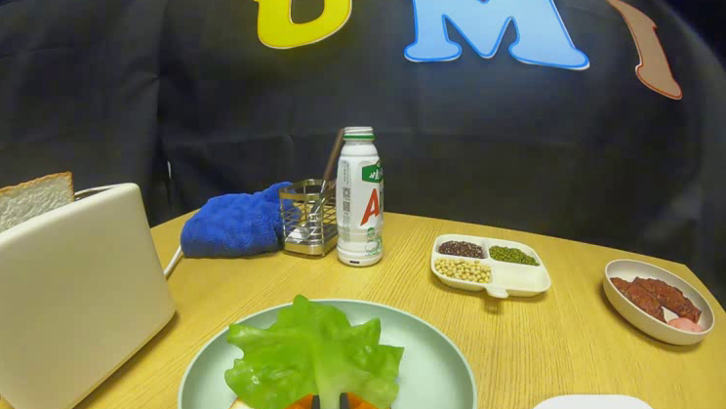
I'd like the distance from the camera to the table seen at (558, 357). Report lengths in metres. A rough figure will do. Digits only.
0.22
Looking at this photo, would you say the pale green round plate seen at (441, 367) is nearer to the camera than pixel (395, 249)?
Yep
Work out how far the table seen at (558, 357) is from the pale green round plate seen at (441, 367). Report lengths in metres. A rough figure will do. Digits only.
0.13
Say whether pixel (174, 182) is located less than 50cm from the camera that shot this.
Nope
